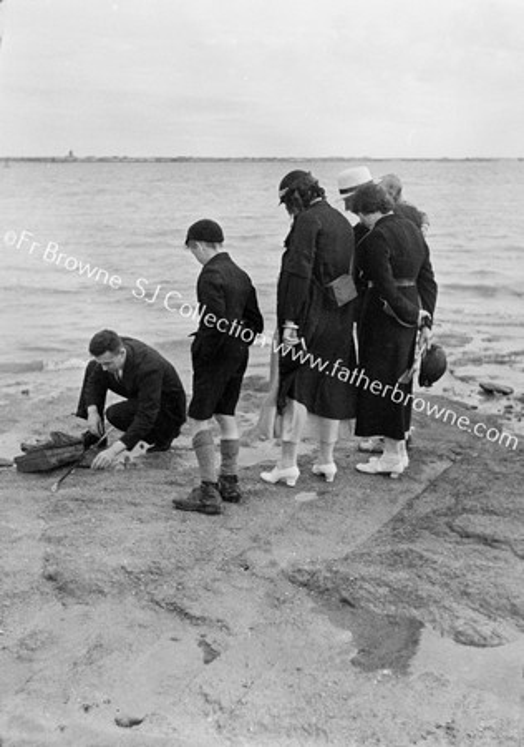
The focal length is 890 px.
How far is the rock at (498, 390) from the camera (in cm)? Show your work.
Edges: (479, 388), (513, 390)
True size ≈ 30.8 cm
Size in pixels = √((513 - 479)² + (390 - 388)²) = 34 px
Distance = focal length · true size / size in pixels = 890 · 30.8 / 34 = 806.2 cm
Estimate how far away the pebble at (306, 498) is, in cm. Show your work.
Edges: (295, 498), (317, 496)
True size ≈ 13.0 cm
Size in pixels = √((317 - 295)² + (498 - 496)²) = 22 px
Distance = focal length · true size / size in pixels = 890 · 13.0 / 22 = 525.9 cm
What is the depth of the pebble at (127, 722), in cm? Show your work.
Edges: (114, 719), (143, 722)
True size ≈ 9.8 cm
Size in pixels = √((143 - 114)² + (722 - 719)²) = 29 px
Distance = focal length · true size / size in pixels = 890 · 9.8 / 29 = 300.8 cm
